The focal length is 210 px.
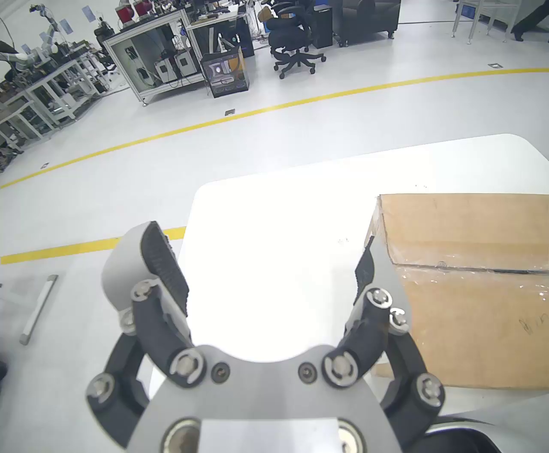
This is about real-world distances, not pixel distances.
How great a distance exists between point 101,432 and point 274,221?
1214 millimetres

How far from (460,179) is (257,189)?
19.33 inches

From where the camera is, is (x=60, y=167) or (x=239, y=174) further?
(x=60, y=167)

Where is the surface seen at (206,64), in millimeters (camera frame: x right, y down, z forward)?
(-655, -1781, 2143)

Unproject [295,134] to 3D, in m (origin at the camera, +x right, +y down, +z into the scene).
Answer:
(0.234, -0.768, 1.677)

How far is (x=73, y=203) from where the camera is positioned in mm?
1734

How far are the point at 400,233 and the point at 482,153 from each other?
1.607 ft

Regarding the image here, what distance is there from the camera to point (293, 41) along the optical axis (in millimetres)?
2214

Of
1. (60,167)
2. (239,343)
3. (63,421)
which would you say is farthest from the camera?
(60,167)

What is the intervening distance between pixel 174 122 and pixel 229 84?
0.76 metres

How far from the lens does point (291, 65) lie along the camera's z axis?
2.33 metres

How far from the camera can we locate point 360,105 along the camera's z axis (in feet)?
5.74

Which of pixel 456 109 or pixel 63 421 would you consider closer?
pixel 63 421

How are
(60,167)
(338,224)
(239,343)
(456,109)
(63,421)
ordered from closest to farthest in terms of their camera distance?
(239,343) → (338,224) → (63,421) → (456,109) → (60,167)

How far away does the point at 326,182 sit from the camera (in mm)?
525

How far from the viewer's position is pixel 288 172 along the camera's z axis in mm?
570

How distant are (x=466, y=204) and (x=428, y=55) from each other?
10.039 ft

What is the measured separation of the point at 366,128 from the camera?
1565mm

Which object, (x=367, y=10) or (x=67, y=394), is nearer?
(x=67, y=394)

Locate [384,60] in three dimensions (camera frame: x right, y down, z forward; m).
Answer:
(1.308, -1.870, 2.148)

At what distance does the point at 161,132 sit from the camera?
2.12 m

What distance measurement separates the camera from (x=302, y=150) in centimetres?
155.5

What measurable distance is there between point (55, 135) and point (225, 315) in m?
4.09
